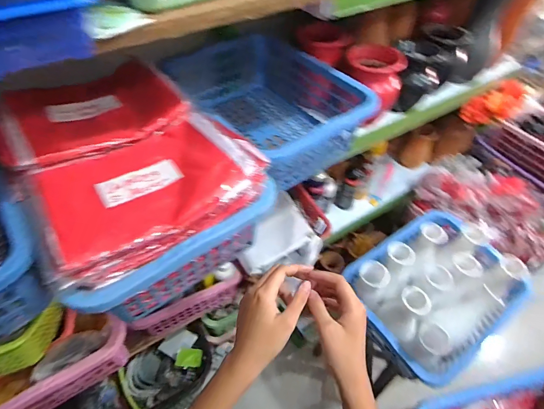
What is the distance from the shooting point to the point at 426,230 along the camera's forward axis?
84.3 cm

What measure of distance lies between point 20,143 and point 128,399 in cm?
89.9

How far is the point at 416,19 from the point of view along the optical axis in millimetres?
854

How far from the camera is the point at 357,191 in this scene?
1240 millimetres

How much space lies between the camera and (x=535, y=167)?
1.16m

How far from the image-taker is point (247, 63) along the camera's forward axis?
893 mm

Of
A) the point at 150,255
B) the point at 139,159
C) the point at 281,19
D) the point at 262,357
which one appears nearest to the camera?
the point at 262,357

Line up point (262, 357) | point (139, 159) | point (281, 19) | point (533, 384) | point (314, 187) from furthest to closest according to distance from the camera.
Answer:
point (314, 187)
point (281, 19)
point (533, 384)
point (139, 159)
point (262, 357)

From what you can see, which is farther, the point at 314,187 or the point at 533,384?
the point at 314,187

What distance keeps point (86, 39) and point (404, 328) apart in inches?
31.20

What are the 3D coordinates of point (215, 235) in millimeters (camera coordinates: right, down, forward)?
(-78, 43, 464)

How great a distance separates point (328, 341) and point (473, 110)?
3.336 feet

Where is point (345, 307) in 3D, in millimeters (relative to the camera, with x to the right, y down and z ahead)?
(86, 120, 387)

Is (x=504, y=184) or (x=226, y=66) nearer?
(x=226, y=66)

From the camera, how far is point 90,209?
0.41 metres

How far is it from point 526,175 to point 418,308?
77.4cm

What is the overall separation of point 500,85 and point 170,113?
45.14 inches

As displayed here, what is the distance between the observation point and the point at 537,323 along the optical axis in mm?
1799

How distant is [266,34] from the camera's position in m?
0.87

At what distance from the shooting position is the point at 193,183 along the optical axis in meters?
0.44

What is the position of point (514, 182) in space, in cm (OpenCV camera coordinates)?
(84.1, -7.4, 114.3)

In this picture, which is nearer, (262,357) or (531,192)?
(262,357)

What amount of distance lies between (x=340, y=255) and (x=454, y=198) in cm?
49.3
